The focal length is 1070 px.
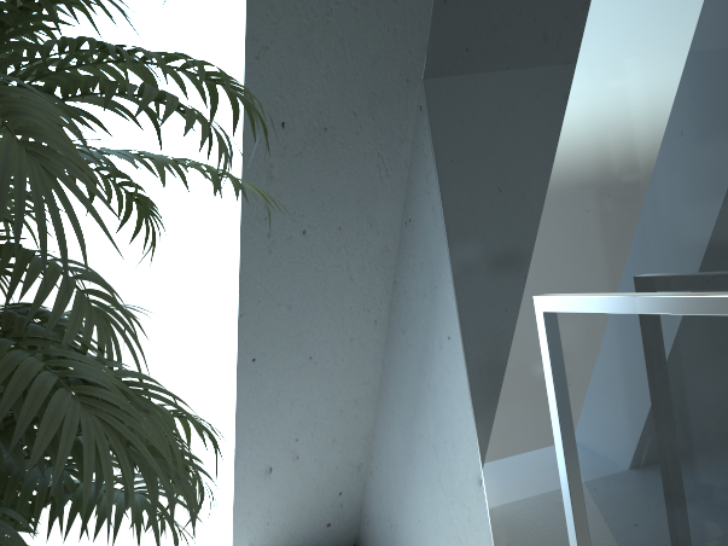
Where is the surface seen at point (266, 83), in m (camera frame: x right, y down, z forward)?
(-0.22, -0.42, 2.40)

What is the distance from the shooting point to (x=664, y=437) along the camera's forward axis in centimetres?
189

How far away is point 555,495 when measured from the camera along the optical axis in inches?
89.7

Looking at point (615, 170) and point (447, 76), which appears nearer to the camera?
point (615, 170)

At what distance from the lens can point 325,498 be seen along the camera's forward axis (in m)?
3.34

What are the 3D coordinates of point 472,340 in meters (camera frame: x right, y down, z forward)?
(0.26, 0.16, 2.53)

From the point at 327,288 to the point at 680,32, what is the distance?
1.35m

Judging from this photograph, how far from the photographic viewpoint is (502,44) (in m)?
2.19

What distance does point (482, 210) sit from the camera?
2382mm

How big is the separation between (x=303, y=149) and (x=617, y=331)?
36.5 inches

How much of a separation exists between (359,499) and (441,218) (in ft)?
3.99

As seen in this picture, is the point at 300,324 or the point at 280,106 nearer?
the point at 280,106

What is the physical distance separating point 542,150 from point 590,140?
167mm

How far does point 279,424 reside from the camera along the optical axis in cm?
306

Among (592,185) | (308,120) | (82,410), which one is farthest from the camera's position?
(308,120)

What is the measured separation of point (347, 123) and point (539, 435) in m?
0.86

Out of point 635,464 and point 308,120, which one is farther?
point 308,120

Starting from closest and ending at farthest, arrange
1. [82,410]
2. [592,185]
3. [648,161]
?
[82,410], [648,161], [592,185]

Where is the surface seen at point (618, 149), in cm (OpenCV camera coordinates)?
(45, -22, 188)

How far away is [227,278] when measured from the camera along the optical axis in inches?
110

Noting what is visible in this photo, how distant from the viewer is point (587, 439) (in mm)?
2127

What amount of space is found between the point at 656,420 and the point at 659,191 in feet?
1.37

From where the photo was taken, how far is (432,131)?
2545 mm
